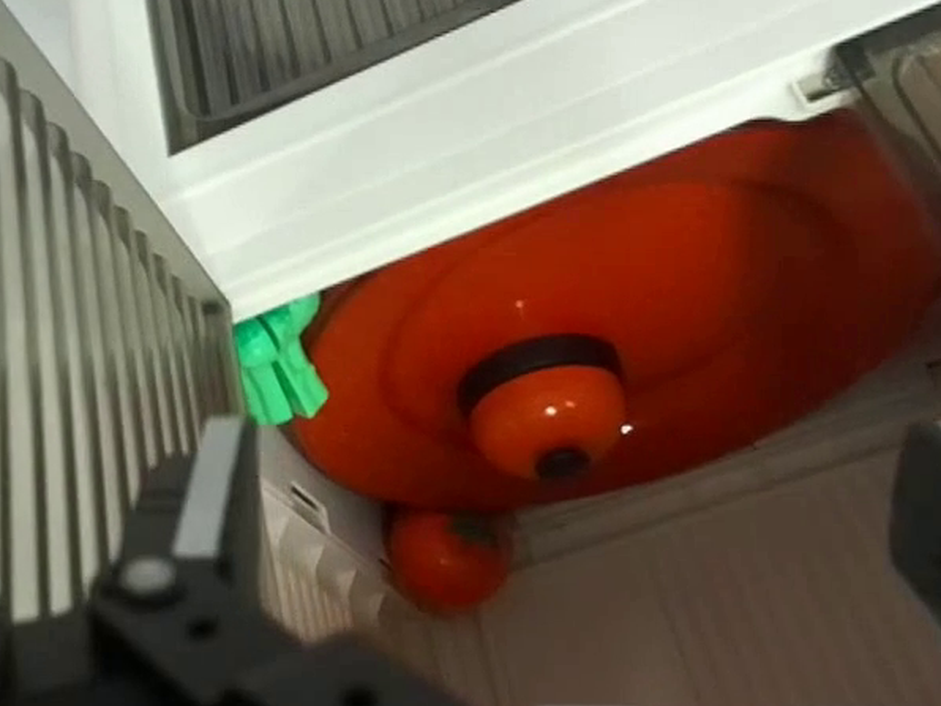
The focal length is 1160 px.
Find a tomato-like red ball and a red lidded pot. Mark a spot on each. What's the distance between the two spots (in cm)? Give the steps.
Tomato-like red ball: pixel (447, 558), depth: about 54.9 cm
Red lidded pot: pixel (716, 274), depth: about 45.1 cm
Offset in the image plane: about 16.1 cm
Depth offset = 54.9 - 45.1 = 9.8 cm
Straight-line distance = sqrt(offset in the image plane^2 + depth offset^2) = sqrt(16.1^2 + 9.8^2) = 18.8 cm
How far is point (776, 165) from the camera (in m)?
0.396
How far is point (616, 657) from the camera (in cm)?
57.1
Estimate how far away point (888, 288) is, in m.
0.482
